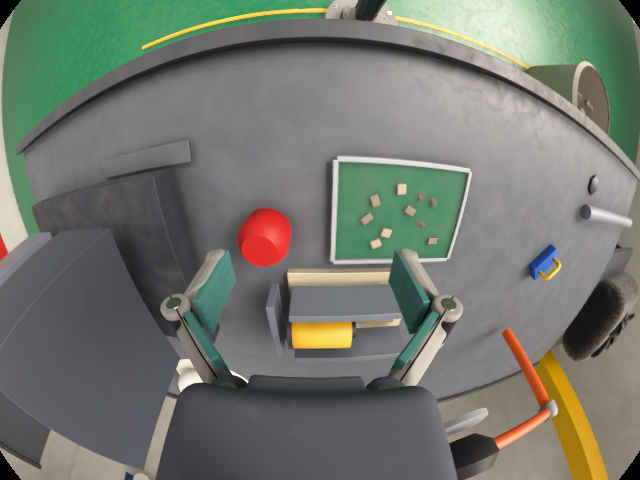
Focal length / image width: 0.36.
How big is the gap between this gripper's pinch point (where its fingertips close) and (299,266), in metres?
0.278

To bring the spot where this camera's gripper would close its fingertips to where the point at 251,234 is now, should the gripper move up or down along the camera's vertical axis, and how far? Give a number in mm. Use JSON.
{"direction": "up", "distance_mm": 23}

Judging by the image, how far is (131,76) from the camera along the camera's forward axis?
0.205 meters

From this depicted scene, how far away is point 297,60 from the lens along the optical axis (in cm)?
24.3

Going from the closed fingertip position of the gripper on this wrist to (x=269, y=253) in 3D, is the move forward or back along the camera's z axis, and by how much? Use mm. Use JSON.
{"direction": "forward", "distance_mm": 182}

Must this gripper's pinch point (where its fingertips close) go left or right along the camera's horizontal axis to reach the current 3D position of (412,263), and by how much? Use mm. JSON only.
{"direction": "right", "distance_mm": 54}

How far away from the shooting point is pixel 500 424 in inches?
79.62

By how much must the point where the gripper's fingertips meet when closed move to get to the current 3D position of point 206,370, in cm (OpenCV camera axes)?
(-3.6, 3.2, -6.8)

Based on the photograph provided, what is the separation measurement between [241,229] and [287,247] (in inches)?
2.83

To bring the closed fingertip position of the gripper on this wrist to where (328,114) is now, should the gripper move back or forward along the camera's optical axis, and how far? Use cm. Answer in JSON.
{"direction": "forward", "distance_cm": 14.8}

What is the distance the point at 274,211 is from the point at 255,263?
8.4cm

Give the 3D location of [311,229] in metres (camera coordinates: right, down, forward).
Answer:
(-0.014, -0.017, 0.373)

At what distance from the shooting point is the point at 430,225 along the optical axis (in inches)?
14.22

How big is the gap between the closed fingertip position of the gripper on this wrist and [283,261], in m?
0.276

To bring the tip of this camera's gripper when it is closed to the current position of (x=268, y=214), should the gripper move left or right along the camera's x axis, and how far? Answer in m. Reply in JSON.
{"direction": "left", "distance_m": 0.071}

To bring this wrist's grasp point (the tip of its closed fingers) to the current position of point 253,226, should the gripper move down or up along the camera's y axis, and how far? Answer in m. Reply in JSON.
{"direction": "up", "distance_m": 0.034}

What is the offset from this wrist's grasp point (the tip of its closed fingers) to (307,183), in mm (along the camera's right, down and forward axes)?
(-13, -99, 199)

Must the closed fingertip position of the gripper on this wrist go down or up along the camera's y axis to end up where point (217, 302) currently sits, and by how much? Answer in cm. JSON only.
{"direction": "down", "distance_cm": 1.7}

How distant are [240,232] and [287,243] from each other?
70mm

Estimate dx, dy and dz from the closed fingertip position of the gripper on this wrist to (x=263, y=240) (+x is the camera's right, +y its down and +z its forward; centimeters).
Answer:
(-7.2, -1.5, 17.2)
